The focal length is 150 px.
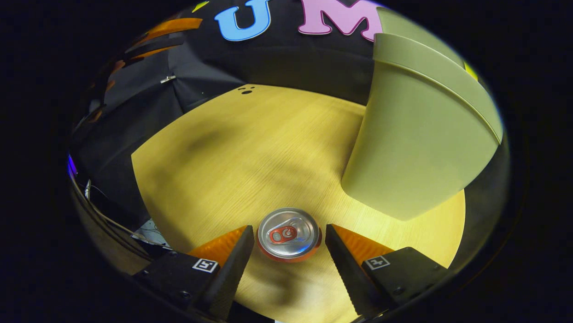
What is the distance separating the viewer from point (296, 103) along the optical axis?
1.627 ft

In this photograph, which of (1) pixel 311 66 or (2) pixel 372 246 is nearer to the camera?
(2) pixel 372 246

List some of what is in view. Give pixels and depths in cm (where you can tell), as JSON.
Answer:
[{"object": "can", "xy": [289, 234]}, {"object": "bin", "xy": [420, 148]}, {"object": "desk", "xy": [249, 148], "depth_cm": 33.7}]

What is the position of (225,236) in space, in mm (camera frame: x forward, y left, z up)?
(113, 56, -78)

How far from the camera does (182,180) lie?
274 millimetres

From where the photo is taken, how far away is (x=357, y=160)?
19.4 centimetres

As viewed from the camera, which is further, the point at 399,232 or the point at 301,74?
the point at 301,74

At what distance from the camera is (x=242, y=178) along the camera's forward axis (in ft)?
0.906

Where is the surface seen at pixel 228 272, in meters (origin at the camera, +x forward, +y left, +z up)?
(0.062, 0.036, -0.076)

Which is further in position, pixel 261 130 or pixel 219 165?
pixel 261 130

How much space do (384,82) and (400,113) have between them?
3.7 cm

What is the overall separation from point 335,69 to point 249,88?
424 mm

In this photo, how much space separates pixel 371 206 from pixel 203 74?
98.0 centimetres

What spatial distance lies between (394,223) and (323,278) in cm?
16.2

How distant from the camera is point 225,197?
9.71 inches

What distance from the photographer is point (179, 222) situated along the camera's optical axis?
0.672 ft

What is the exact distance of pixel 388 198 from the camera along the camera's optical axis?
0.605 feet

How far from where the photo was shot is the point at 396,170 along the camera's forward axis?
14.9 cm
